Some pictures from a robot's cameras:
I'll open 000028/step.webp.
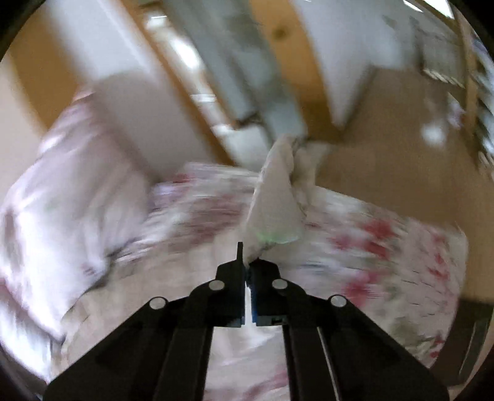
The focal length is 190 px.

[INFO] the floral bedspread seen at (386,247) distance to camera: 17.5 cm
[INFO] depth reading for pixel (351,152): 92.0 cm
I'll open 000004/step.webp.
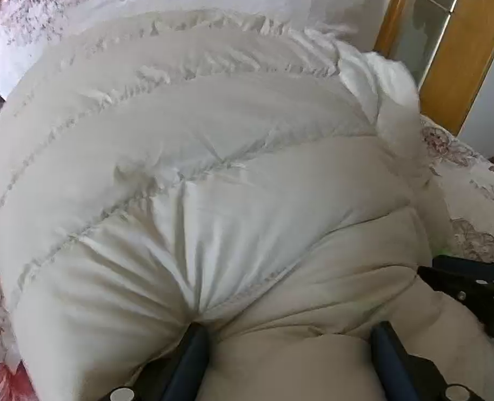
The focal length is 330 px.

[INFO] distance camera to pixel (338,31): 43.6 cm
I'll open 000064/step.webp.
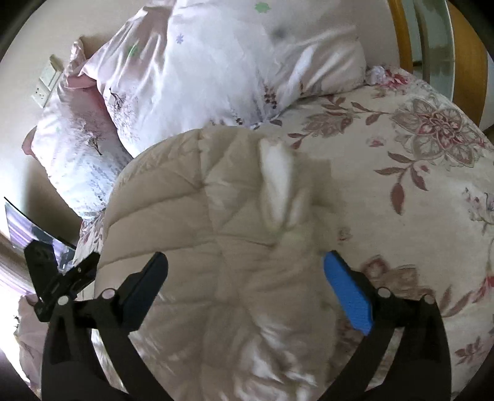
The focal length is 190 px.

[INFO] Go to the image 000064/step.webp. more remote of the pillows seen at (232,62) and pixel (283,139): pixel (283,139)
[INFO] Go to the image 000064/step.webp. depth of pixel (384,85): 24.0 cm
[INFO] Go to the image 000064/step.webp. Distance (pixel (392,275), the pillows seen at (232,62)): 31.8 cm
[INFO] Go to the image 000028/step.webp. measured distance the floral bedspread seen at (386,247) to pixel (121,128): 52.3 cm
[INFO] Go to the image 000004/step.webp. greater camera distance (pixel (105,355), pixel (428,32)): pixel (428,32)
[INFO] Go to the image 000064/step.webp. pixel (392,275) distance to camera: 12.3 cm
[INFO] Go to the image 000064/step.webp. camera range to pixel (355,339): 11.0 cm
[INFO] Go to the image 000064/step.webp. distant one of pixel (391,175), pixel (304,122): pixel (304,122)
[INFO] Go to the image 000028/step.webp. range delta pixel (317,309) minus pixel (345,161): -83.7 cm
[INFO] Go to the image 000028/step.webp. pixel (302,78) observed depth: 96.8 cm
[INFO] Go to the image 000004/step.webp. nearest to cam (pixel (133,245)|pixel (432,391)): pixel (432,391)
